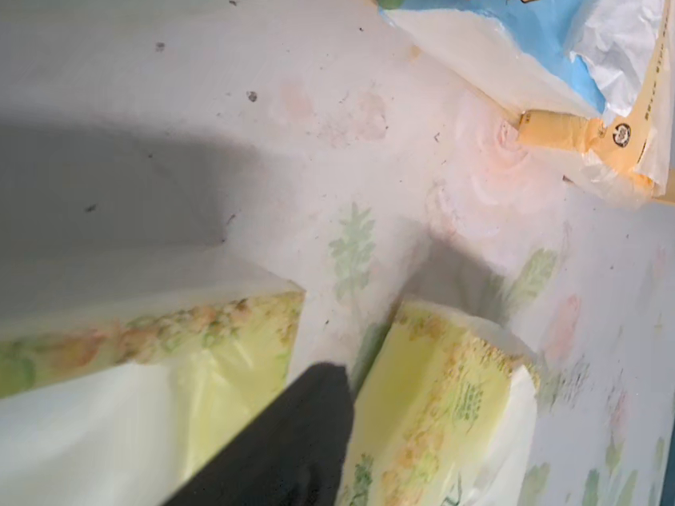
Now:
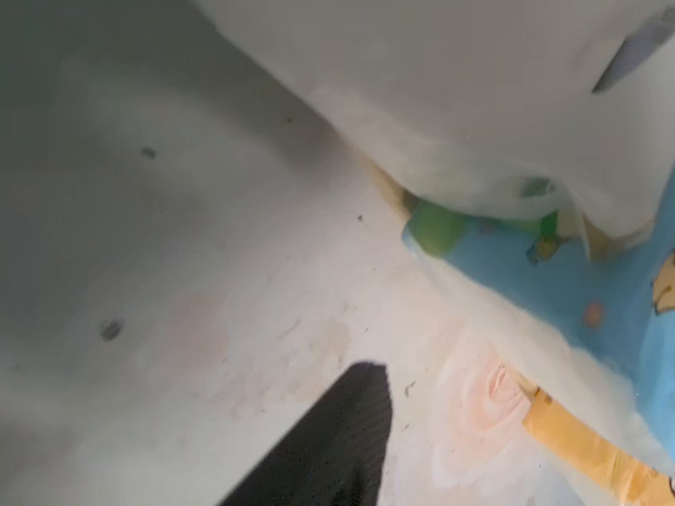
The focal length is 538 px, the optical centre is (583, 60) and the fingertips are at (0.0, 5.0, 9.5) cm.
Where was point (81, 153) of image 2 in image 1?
[204, 6]
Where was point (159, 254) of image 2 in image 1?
[260, 56]
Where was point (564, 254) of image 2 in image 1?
out of view
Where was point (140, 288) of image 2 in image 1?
[257, 74]
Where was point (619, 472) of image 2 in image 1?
[576, 139]
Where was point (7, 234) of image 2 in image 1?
[190, 49]
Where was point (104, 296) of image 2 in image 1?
[243, 79]
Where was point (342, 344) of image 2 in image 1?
[380, 107]
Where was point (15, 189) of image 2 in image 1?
[185, 27]
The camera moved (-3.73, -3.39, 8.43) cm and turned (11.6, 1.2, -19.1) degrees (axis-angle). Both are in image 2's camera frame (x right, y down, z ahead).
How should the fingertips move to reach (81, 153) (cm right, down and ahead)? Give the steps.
In image 1: (204, 6)
Lens distortion: small
With the camera's turn undone = (204, 6) rotated by (-11.6, -1.2, 19.1) degrees = (217, -9)
Disparity in y = -9 − 153 = -162 px
Pixels from centre = -9 − 60 = -69 px
Depth = (focal length × move down − pixels from centre × move ahead) ÷ disparity = (538 × (-3.39) − (-69) × 8.43) ÷ (-162) = (-1823.82 − (-581.67)) ÷ (-162) = -1242.15 ÷ (-162) = 7.7 cm
Right of the camera = (x − centre x) × depth ÷ focal length = (81 − 583) × 7.7 ÷ 538 = -7.2 cm
Down from the camera = (y − centre y) × depth ÷ focal length = (153 − 60) × 7.7 ÷ 538 = 1.3 cm
From the fingertips = (right, down, depth) − fingertips = (-7.2, 1.3, 7.7) − (0.0, 5.0, 9.5) = (-7.2, -3.7, -1.8) cm
Between the fingers? no
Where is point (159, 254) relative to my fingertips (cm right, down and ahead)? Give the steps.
In image 1: (260, 56)
Lens distortion: small
With the camera's turn undone = (260, 56) rotated by (-11.6, -1.2, 19.1) degrees = (246, 55)
Disparity in y = 55 − 254 = -199 px
Pixels from centre = 55 − 60 = -5 px
Depth = (focal length × move down − pixels from centre × move ahead) ÷ disparity = (538 × (-3.39) − (-5) × 8.43) ÷ (-199) = (-1823.82 − (-42.15)) ÷ (-199) = -1781.67 ÷ (-199) = 9.0 cm
Right of the camera ≈ -7.0 cm
Down from the camera ≈ 3.0 cm
From the fingertips = (right, down, depth) − fingertips = (-7.0, 3.0, 9.0) − (0.0, 5.0, 9.5) = (-7.0, -2.0, -0.5) cm
Between the fingers? no
